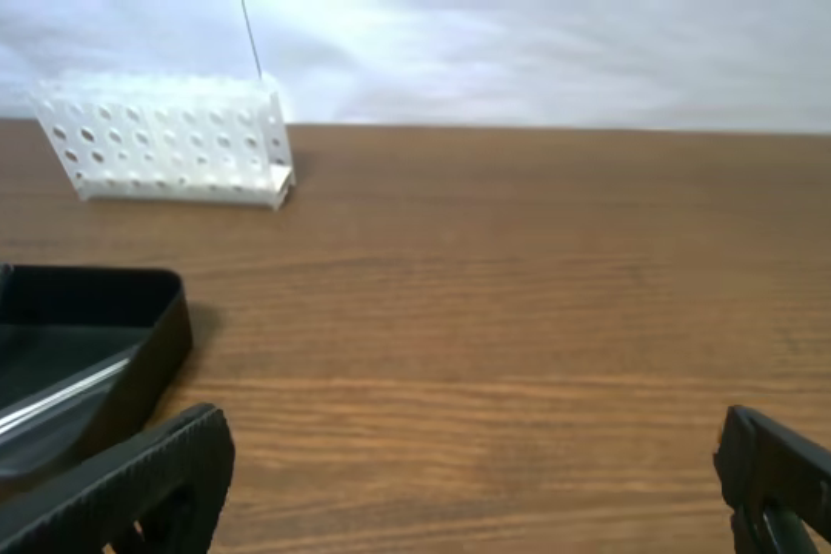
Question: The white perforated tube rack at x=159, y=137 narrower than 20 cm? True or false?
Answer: true

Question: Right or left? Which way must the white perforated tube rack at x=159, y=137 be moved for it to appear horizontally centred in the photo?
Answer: right

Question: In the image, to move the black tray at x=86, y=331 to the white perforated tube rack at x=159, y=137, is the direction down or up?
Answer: up

